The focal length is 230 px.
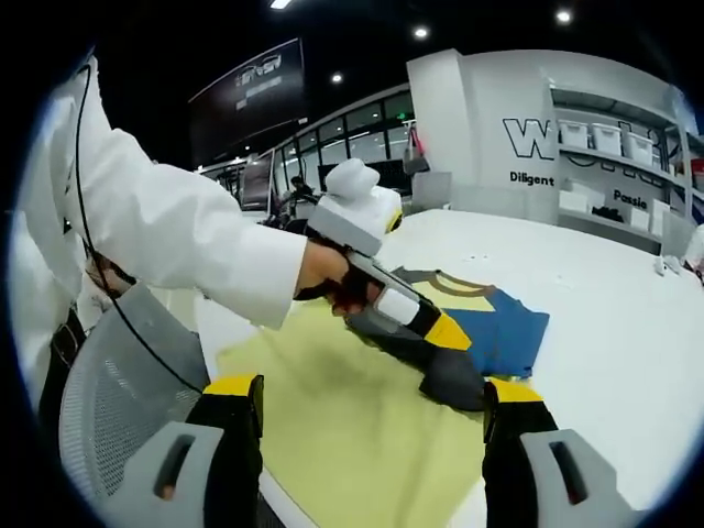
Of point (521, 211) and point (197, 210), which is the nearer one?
point (197, 210)

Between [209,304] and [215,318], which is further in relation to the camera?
[209,304]

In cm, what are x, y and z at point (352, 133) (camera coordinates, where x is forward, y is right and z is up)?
(386.9, -23.3, 270.7)

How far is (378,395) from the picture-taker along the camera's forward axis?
8.90 inches

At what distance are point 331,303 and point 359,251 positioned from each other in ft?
0.22

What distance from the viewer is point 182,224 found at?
153mm

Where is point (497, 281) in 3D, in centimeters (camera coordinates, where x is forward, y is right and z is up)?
(41.2, 26.7, -1.3)

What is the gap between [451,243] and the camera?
2.111 ft

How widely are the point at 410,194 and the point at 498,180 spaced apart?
1.06m

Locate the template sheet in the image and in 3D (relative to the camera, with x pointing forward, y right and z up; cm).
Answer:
(341, 424), at (19.7, -2.3, -15.0)

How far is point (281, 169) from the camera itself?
5322 mm

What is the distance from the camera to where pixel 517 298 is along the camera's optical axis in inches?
13.55

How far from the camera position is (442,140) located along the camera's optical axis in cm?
219.6

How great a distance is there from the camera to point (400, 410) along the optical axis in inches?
8.03

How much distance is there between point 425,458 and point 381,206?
0.728 feet

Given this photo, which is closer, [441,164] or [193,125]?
[193,125]

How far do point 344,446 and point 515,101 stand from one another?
299.3cm

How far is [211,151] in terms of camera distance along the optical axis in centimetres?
68.7
